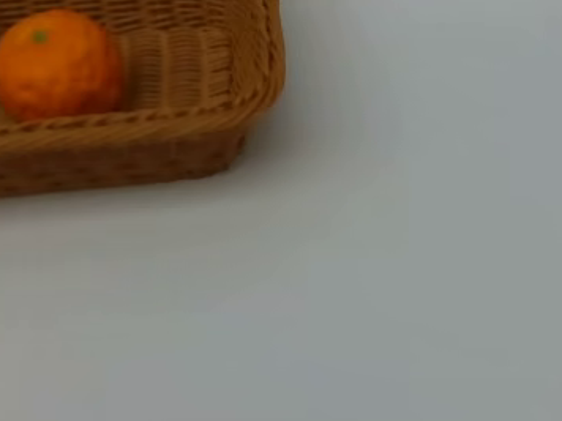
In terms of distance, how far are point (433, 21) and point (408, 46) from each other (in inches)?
1.20

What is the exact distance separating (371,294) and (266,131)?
0.454 feet

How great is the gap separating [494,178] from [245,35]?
0.164m

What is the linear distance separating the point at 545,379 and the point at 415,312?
6.8cm

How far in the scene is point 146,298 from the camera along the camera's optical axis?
48.1cm

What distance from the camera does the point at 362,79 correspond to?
58.5 cm

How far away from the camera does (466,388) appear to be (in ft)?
1.395

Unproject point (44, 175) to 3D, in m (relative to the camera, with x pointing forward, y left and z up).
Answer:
(0.517, 0.126, 0.018)

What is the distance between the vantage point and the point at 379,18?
62.6 centimetres

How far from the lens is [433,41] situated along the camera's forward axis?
604mm

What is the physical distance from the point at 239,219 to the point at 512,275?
14.7cm

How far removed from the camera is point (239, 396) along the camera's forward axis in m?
0.434

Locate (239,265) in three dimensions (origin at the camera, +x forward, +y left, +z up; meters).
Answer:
(0.490, 0.022, -0.029)

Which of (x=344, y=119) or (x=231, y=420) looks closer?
(x=231, y=420)

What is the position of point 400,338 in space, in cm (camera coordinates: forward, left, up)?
(44.8, -5.7, -6.1)

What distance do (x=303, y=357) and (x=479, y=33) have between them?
26.6cm

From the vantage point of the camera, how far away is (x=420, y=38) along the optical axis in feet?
1.990

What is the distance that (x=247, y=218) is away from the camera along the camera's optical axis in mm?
513

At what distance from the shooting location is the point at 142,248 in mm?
505
